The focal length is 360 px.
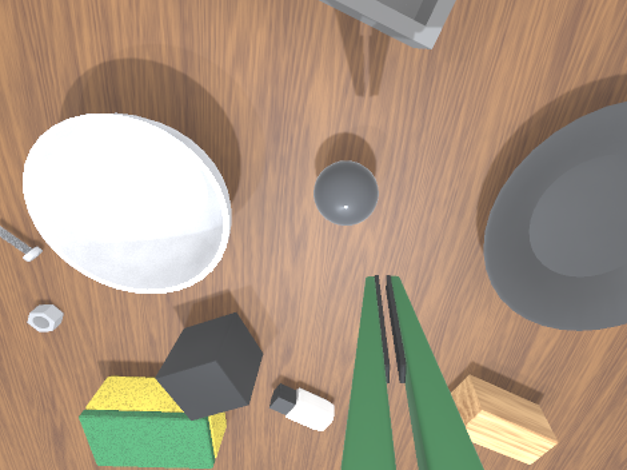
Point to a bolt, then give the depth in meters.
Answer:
(18, 243), 0.241 meters

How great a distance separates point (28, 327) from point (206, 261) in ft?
0.552

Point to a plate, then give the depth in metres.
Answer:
[619, 214], 0.194 metres

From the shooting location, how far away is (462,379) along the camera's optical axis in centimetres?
27.6

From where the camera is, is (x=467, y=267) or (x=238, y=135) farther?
(x=467, y=267)

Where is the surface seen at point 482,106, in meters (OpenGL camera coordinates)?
(0.091, 0.069, -0.176)

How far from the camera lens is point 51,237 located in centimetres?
19.7

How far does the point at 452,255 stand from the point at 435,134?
81mm

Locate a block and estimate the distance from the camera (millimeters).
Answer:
[211, 367], 228 millimeters

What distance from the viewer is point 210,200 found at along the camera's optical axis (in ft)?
0.700

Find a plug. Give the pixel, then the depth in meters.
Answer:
(303, 407), 0.281 meters

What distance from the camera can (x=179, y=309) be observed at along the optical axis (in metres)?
0.264

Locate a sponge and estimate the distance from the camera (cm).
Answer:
(147, 427), 27.3 cm

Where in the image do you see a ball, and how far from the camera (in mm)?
(346, 192), 173 mm

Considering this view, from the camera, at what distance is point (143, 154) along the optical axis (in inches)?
8.09

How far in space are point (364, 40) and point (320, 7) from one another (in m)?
0.026

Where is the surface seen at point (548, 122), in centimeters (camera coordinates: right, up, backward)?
(12.9, 6.2, -17.6)

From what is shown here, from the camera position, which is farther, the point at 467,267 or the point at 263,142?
the point at 467,267

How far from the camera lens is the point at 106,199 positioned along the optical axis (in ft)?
0.709

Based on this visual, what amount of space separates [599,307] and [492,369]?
0.089 m

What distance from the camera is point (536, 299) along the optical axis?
0.218 metres

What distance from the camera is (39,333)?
0.285 metres
